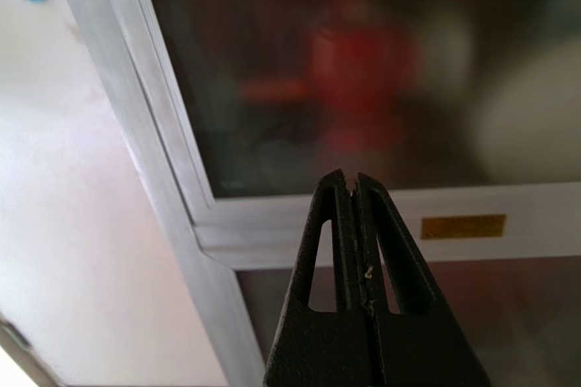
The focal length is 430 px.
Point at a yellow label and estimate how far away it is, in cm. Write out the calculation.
Position in the image: (479, 225)
Opposite edges: (421, 228), (504, 225)
Size in the image = sqrt((504 - 421)^2 + (228 - 225)^2) = 83 px
Physical size: about 9.1 cm
Depth = focal length * physical size / size in the image = 430 * 9.1 / 83 = 47.1 cm
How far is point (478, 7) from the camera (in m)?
0.347
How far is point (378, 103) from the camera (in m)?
0.402
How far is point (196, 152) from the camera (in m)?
0.443
